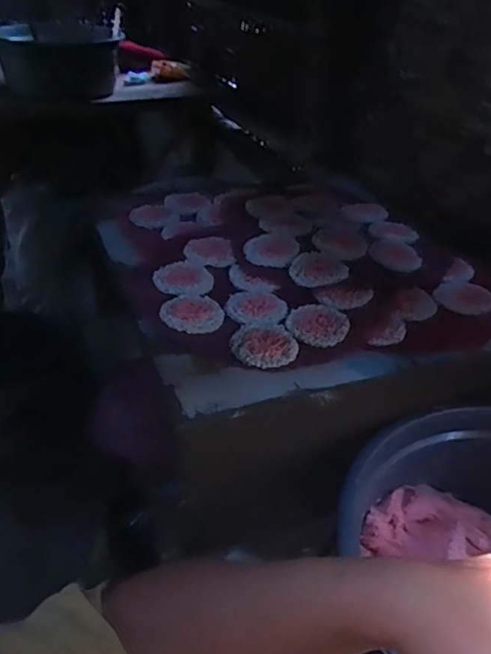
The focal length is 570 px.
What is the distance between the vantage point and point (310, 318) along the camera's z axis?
72.8 cm

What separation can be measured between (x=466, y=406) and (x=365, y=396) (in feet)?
0.490

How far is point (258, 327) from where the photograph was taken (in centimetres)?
70.9

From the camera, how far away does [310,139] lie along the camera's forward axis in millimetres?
1565

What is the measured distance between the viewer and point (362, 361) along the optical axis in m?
0.673

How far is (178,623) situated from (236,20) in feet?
6.776

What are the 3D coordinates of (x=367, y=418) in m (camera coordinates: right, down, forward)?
(0.139, 0.105, 0.649)

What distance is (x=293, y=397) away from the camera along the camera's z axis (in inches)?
24.30

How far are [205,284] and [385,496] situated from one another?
0.362 meters

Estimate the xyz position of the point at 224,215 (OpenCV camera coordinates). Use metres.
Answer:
(-0.034, -0.184, 0.954)

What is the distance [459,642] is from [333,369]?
44.8cm

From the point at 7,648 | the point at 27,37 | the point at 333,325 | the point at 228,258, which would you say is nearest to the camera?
the point at 7,648

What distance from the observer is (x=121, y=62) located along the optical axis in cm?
191.4

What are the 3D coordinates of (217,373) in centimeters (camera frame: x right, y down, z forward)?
(-3.2, 5.4, 64.8)

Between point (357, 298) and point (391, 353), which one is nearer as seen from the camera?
point (391, 353)

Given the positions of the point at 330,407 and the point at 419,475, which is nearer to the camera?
the point at 330,407

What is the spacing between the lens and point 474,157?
1.088 metres

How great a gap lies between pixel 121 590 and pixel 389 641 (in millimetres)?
166

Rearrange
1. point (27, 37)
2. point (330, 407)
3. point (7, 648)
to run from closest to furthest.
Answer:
1. point (7, 648)
2. point (330, 407)
3. point (27, 37)

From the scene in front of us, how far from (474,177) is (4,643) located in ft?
3.599

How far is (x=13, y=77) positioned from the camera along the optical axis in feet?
5.808

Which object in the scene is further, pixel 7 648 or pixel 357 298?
pixel 357 298

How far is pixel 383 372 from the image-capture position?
66.6 cm
